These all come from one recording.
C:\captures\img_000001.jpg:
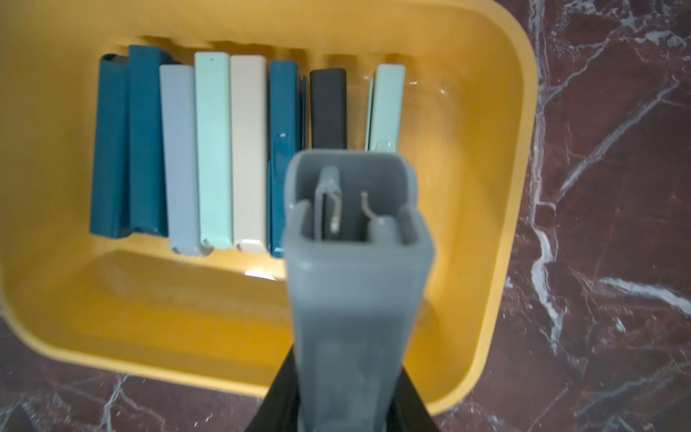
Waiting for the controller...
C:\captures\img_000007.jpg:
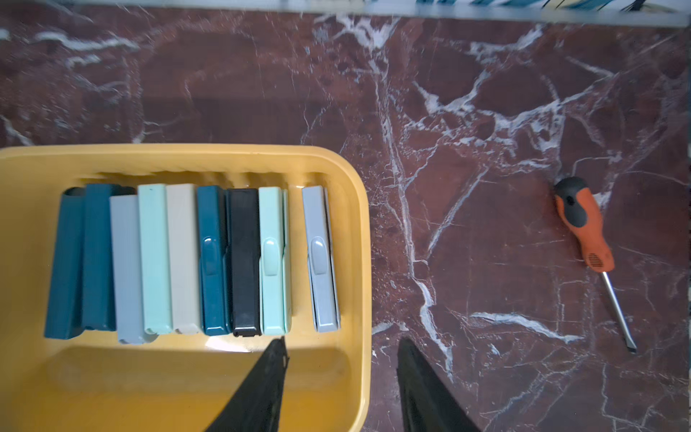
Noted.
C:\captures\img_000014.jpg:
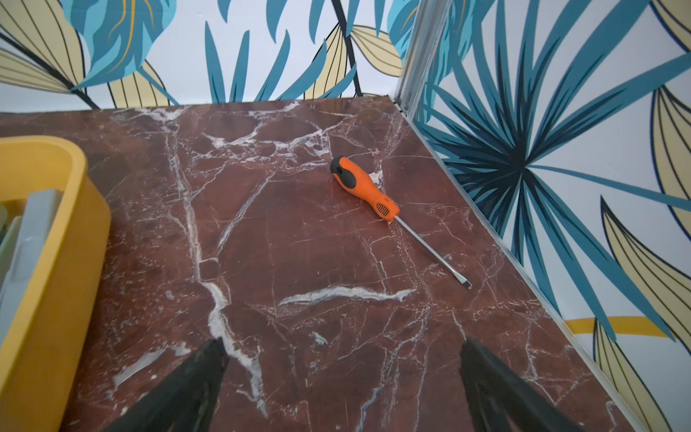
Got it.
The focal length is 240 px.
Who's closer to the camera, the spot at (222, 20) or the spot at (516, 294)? the spot at (516, 294)
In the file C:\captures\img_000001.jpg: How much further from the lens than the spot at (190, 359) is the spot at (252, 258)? 0.043 m
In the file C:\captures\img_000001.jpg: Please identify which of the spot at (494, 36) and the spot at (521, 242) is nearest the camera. the spot at (494, 36)
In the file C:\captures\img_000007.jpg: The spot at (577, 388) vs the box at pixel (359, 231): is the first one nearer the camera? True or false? false
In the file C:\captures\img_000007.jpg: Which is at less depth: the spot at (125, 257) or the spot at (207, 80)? the spot at (125, 257)
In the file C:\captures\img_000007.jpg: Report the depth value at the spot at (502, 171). 0.283 m
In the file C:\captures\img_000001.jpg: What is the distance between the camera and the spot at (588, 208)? 0.210 m
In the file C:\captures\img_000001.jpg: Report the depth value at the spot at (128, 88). 0.192 m
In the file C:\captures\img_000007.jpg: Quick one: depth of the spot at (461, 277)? 0.280 m
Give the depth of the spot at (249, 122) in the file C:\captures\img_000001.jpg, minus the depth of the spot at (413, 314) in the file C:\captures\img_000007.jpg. -0.096 m
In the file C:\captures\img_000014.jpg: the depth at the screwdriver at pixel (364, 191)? 0.286 m
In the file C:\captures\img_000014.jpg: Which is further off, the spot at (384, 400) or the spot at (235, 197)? the spot at (235, 197)
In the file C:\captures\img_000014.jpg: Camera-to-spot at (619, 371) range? 0.245 m
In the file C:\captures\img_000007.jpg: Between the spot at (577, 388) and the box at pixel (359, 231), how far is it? 0.315 m
